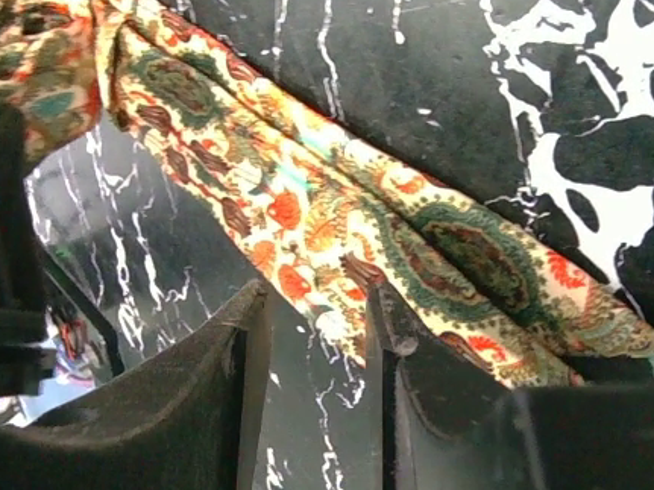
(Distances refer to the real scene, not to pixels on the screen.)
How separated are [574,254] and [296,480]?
0.205 metres

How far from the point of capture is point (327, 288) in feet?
0.631

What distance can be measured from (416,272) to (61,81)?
0.157 meters

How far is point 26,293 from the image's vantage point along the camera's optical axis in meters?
0.236

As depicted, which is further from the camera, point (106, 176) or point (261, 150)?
point (106, 176)

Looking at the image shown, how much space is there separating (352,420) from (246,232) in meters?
0.080

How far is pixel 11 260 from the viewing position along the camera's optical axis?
0.772 feet

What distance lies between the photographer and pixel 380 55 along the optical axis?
0.155 m

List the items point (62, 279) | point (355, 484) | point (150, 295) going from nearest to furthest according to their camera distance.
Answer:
1. point (355, 484)
2. point (150, 295)
3. point (62, 279)

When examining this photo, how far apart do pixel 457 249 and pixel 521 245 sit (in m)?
0.018

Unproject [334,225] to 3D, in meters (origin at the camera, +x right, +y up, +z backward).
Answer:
(0.002, 0.006, -0.180)

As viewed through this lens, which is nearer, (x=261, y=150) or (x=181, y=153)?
(x=261, y=150)

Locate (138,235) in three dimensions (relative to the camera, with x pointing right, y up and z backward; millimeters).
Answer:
(-91, 5, -324)

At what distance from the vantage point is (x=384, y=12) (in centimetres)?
14.8

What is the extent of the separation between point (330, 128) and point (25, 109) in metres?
0.127

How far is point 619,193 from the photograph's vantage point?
4.84 inches

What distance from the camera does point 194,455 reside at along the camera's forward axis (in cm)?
7.5

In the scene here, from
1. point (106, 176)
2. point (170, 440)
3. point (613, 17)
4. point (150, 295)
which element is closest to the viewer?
point (170, 440)

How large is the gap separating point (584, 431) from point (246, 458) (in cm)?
8.7

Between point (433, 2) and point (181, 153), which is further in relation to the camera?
point (181, 153)

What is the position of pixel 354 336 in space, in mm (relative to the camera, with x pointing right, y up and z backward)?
(8, -26, -193)

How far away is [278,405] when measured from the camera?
28.2cm

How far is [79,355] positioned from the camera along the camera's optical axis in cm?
50.0
